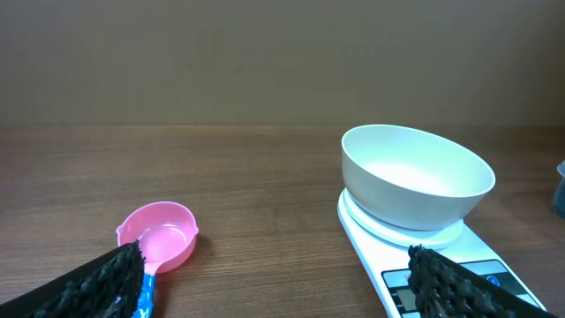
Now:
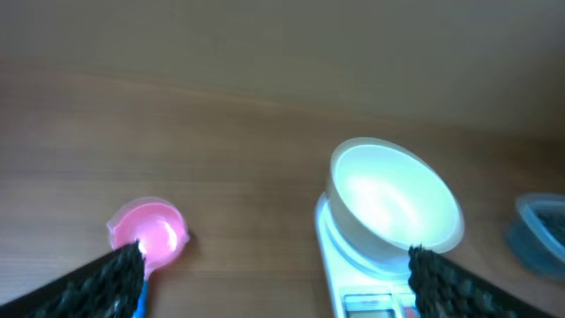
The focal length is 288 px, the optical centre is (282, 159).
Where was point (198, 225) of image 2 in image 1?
[210, 229]
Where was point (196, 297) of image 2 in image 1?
[213, 295]
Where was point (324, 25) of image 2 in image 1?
[310, 46]
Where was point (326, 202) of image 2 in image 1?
[345, 190]
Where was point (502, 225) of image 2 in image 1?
[546, 200]
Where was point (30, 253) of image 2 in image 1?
[31, 268]
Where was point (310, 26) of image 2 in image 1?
[297, 49]
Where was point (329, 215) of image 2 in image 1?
[348, 196]
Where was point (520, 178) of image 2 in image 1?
[548, 160]
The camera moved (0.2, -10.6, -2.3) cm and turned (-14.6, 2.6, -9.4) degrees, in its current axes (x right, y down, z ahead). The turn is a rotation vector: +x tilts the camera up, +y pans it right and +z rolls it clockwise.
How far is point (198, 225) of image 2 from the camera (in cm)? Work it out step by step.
Match in image 1: (210, 229)
Lens distortion: small
With the camera's turn undone = (210, 229) rotated by (14.6, -2.6, 9.4) degrees = (193, 141)
Disparity in y = 141 - 225 = -84 px
Pixels from centre = 141 - 159 = -18 px
Depth = (focal length * move down - pixels from centre * move ahead) / disparity = (288 * (-10.6) - (-18) * (-2.3)) / (-84) = (-3052.8 - 41.4) / (-84) = -3094.2 / (-84) = 36.8 cm
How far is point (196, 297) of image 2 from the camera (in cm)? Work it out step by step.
Match in image 1: (213, 295)
Lens distortion: small
With the camera's turn undone = (213, 295) rotated by (14.6, -2.6, 9.4) degrees = (191, 202)
Disparity in y = 202 - 297 = -95 px
Pixels from centre = 202 - 159 = 43 px
Depth = (focal length * move down - pixels from centre * move ahead) / disparity = (288 * (-10.6) - 43 * (-2.3)) / (-95) = (-3052.8 - (-98.9)) / (-95) = -2953.9 / (-95) = 31.1 cm
